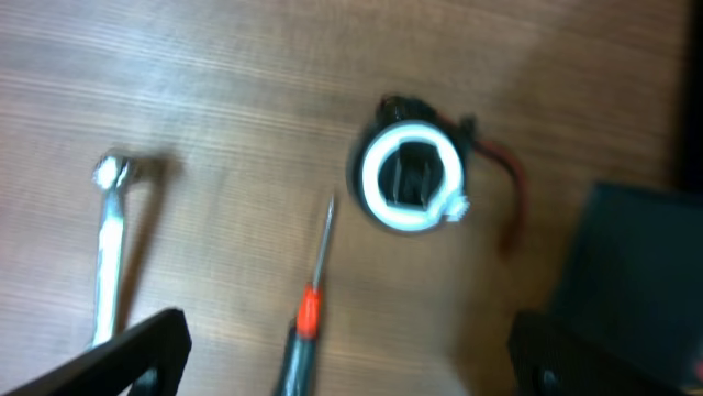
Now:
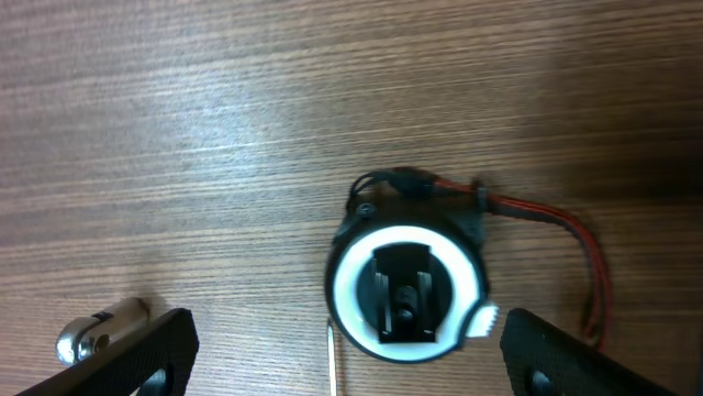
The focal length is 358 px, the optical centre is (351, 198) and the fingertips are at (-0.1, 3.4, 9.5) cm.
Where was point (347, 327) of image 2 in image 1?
[365, 192]
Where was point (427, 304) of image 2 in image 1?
[426, 186]
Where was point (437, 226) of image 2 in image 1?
[445, 135]
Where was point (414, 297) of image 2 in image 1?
[418, 179]
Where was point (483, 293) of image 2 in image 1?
[462, 188]
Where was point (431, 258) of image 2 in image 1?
[436, 156]
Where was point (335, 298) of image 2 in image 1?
[362, 170]
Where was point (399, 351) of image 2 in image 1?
[398, 216]
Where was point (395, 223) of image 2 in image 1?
[419, 126]
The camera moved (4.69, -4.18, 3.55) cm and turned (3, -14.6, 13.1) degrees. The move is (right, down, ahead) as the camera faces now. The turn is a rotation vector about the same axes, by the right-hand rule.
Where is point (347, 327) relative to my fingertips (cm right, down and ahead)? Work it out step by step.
In image 1: (365, 192)
Lens distortion: small
Corrected for the turn = (365, 192) rotated by (-3, 14.6, -13.1) degrees = (459, 197)
Shift in y = 197 - 327 = -130 px
Pixels from centre = 197 - 198 = -1 px
Depth = (focal length * move down - pixels from centre * move ahead) / shift = (358 * (-4.18) - (-1) * 3.55) / (-130) = (-1496.44 - (-3.55)) / (-130) = -1492.89 / (-130) = 11.5 cm
Right of the camera = (x - centre x) * depth / focal length = (347 - 351) * 11.5 / 358 = -0.1 cm
Down from the camera = (y - centre y) * depth / focal length = (327 - 198) * 11.5 / 358 = 4.1 cm
From the fingertips = (right, down, depth) - fingertips = (-0.1, 4.1, 11.5) - (-0.1, 3.4, 9.5) = (0.0, 0.7, 2.0) cm
Is that point where the fingertips would close? maybe
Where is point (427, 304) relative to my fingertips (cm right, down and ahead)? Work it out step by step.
In image 1: (426, 186)
Lens distortion: small
Corrected for the turn = (426, 186) rotated by (-3, 14.6, -13.1) degrees = (525, 175)
Shift in y = 175 - 304 = -129 px
Pixels from centre = 175 - 198 = -23 px
Depth = (focal length * move down - pixels from centre * move ahead) / shift = (358 * (-4.18) - (-23) * 3.55) / (-129) = (-1496.44 - (-81.65)) / (-129) = -1414.79 / (-129) = 11.0 cm
Right of the camera = (x - centre x) * depth / focal length = (427 - 351) * 11.0 / 358 = 2.3 cm
Down from the camera = (y - centre y) * depth / focal length = (304 - 198) * 11.0 / 358 = 3.3 cm
From the fingertips = (right, down, depth) - fingertips = (2.3, 3.3, 11.0) - (-0.1, 3.4, 9.5) = (2.4, -0.1, 1.5) cm
Is that point where the fingertips would close? maybe
